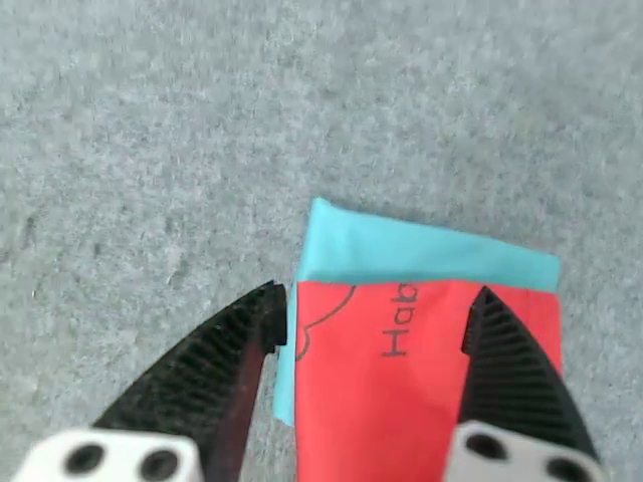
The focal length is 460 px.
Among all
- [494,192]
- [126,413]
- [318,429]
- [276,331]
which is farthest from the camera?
[494,192]

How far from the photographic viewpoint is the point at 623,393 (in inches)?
13.01

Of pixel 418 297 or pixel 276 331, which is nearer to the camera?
pixel 276 331

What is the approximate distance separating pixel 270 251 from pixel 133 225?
0.085 meters

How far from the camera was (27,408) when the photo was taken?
27.2cm

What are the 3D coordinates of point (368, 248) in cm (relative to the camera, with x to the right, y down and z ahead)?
(3.2, 0.8, 28.0)

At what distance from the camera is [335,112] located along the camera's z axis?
297mm

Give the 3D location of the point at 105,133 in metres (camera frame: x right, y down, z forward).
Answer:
(-0.127, -0.062, 0.278)

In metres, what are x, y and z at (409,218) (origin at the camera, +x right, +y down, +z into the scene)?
(0.063, -0.011, 0.305)

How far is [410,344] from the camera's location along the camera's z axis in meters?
0.276

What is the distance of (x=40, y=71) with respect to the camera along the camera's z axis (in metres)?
0.273

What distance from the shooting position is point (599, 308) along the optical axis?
0.327m

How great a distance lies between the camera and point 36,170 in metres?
0.273

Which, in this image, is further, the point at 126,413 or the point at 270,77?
the point at 270,77

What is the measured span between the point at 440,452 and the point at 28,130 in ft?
1.023

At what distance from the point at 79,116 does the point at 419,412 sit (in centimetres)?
27.1

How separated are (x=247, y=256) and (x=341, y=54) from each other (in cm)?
14.4

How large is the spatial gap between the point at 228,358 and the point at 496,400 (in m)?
0.056

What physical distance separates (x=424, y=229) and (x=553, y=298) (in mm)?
85

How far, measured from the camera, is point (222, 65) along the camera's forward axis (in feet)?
0.941

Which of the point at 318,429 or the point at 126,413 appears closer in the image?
the point at 126,413

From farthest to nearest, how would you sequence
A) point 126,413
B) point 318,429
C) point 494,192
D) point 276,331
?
1. point 494,192
2. point 318,429
3. point 276,331
4. point 126,413

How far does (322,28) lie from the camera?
29.5 centimetres
